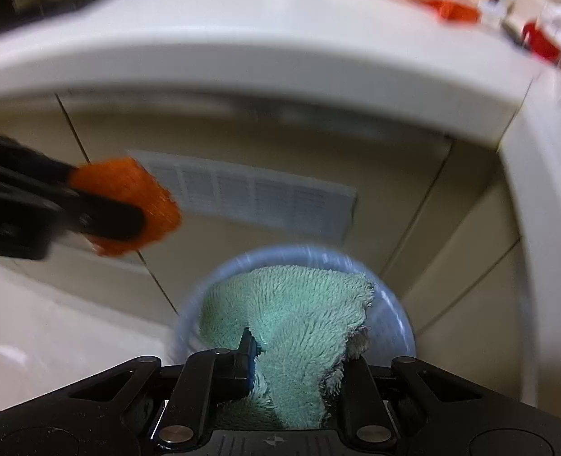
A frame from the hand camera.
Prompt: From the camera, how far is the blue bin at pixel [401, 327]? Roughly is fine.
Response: 32 centimeters

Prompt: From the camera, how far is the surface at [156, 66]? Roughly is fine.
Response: 20 centimeters

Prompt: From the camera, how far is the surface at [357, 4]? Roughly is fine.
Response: 23 centimeters

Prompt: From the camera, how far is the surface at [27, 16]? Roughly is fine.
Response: 30 centimeters

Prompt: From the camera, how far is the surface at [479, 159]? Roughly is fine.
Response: 22 centimeters

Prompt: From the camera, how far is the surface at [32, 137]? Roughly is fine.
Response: 32 centimeters

